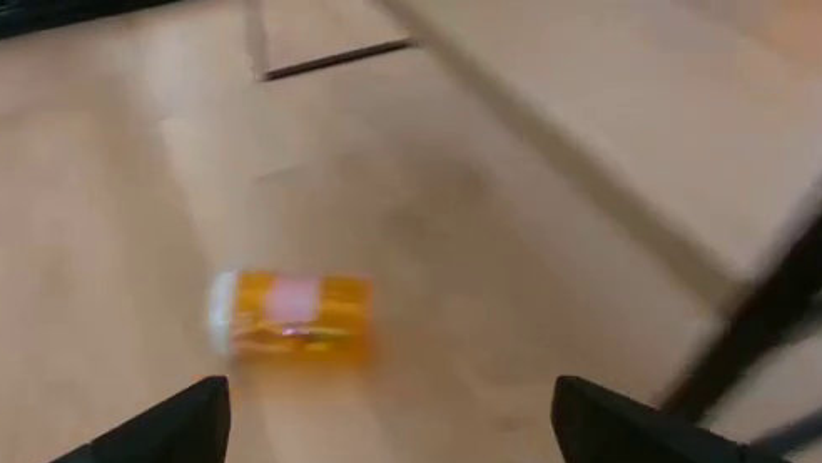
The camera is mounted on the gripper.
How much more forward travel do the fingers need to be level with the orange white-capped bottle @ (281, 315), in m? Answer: Still 0.132 m.
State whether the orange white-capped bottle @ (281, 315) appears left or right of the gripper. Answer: I'm going with left.
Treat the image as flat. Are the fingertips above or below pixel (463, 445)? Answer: The fingertips appear above pixel (463, 445) in the image.
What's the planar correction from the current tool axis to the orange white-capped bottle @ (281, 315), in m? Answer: It's 0.037 m left and 0.035 m down.
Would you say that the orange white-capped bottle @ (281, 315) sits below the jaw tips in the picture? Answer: No.
